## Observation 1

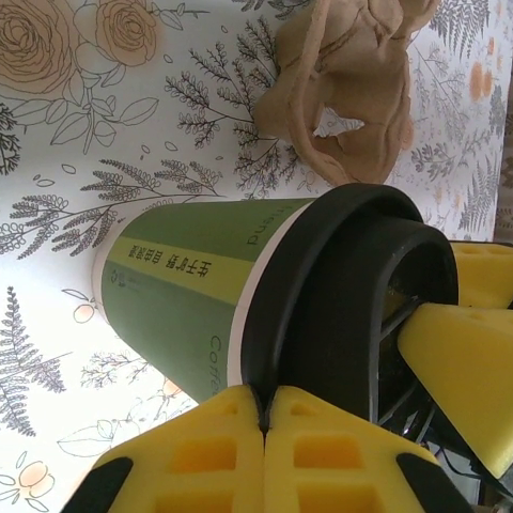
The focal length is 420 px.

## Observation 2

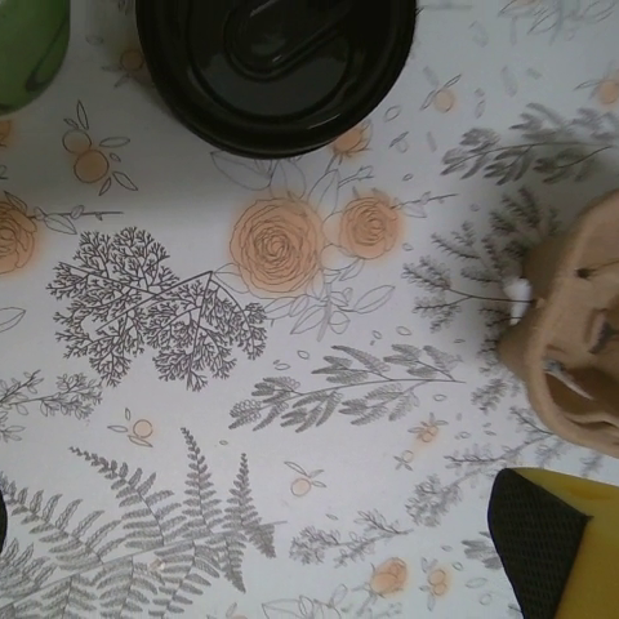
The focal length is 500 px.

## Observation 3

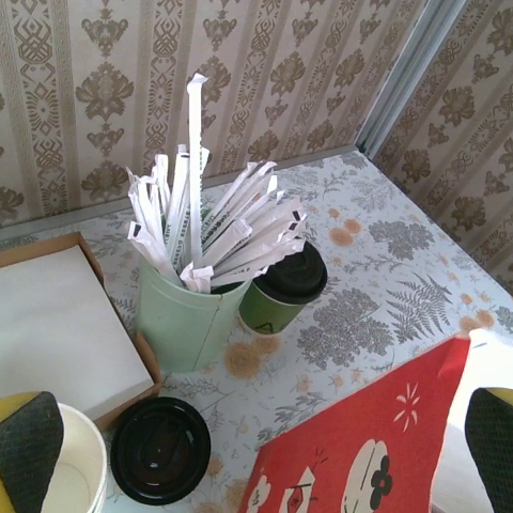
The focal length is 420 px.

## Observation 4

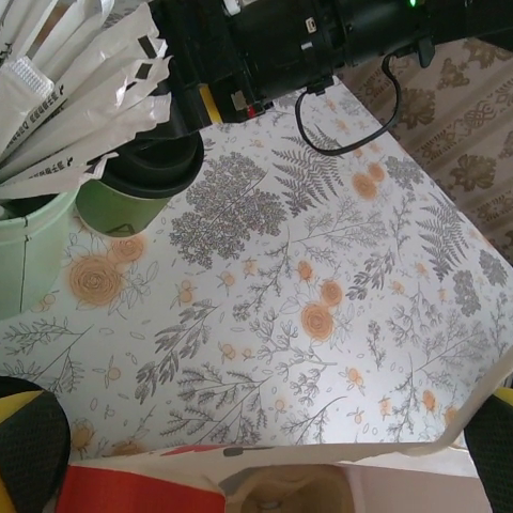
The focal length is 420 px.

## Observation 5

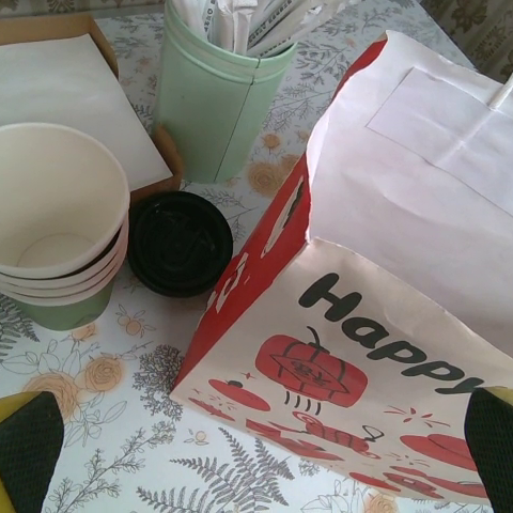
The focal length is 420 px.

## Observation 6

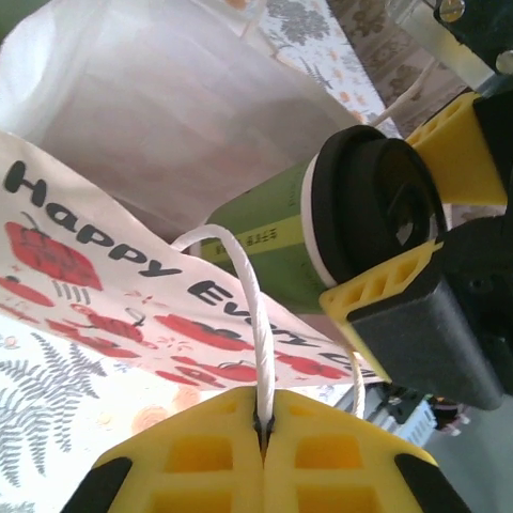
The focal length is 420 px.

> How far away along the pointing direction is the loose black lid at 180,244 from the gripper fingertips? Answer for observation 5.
About 26.7 cm.
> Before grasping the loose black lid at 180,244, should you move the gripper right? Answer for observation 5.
No.
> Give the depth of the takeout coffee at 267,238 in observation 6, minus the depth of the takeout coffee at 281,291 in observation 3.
-24.5 cm.
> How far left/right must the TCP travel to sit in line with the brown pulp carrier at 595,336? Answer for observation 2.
Right 17.2 cm.
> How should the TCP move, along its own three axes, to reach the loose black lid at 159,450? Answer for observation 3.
Left 9.2 cm, down 26.1 cm, forward 20.1 cm.
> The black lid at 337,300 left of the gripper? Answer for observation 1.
No.
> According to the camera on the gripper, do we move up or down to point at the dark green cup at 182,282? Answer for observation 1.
Up.
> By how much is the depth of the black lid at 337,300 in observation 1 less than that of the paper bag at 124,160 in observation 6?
21.0 cm.
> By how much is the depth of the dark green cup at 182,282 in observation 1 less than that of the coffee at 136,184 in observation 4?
15.1 cm.
